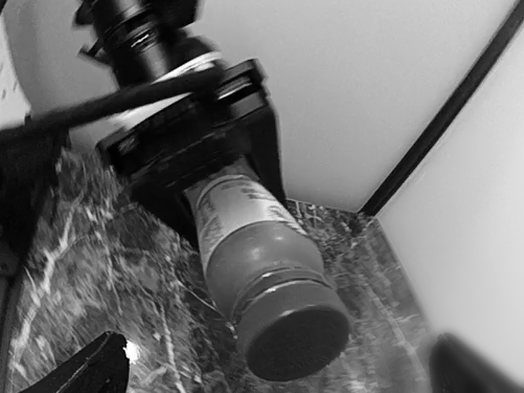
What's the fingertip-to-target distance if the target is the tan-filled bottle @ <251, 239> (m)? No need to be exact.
0.05 m
